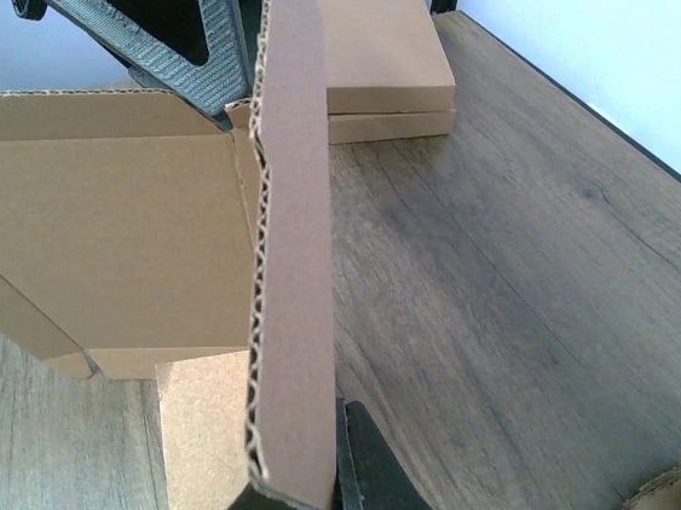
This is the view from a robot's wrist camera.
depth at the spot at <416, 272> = 39.6 centimetres
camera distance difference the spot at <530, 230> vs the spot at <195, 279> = 20.5 centimetres
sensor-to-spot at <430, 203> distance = 44.6 centimetres
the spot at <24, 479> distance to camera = 28.5 centimetres
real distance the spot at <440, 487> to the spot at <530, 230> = 24.0 centimetres
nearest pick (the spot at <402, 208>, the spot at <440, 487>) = the spot at <440, 487>
